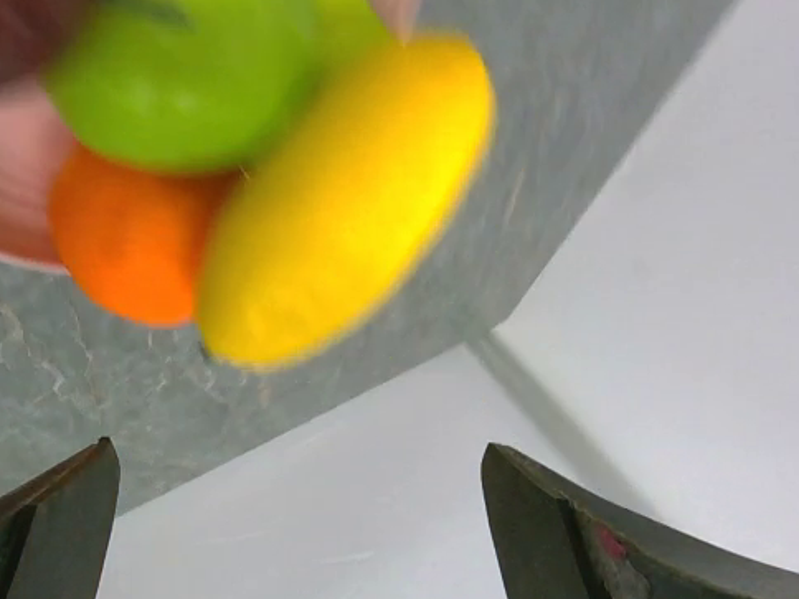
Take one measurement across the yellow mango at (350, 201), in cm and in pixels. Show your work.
Real span ~ 11.7 cm
Opposite edges: (210, 350), (482, 62)
Span in pixels = sqrt((482 - 210)**2 + (350 - 62)**2) = 396 px
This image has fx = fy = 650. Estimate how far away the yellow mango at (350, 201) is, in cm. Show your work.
Distance from the camera = focal length * real span / span in pixels = 650 * 11.7 / 396 = 19.2 cm
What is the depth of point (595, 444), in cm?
75.8
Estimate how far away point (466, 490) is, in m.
0.710
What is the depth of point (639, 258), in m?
0.624
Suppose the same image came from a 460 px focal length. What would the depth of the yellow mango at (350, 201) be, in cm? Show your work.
Distance from the camera = focal length * real span / span in pixels = 460 * 11.7 / 396 = 13.6 cm
